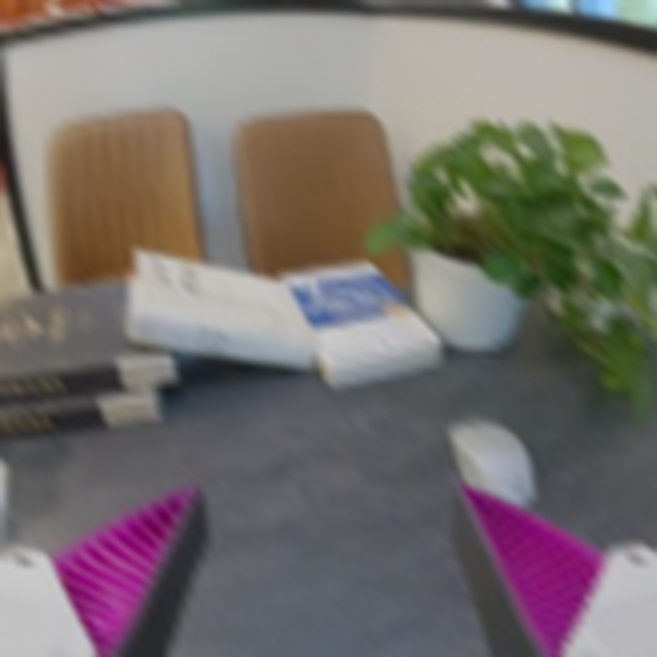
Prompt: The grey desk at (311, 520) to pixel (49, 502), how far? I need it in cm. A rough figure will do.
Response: 25 cm

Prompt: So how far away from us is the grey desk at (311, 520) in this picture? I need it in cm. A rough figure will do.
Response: 42 cm

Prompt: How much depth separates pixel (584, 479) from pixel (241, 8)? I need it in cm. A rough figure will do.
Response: 76 cm

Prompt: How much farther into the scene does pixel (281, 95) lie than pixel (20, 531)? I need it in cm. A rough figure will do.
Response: 101 cm

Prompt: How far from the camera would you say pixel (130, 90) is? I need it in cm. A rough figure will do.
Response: 124 cm

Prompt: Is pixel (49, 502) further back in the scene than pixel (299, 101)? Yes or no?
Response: no

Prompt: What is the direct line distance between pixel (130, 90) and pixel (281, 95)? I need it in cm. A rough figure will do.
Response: 45 cm

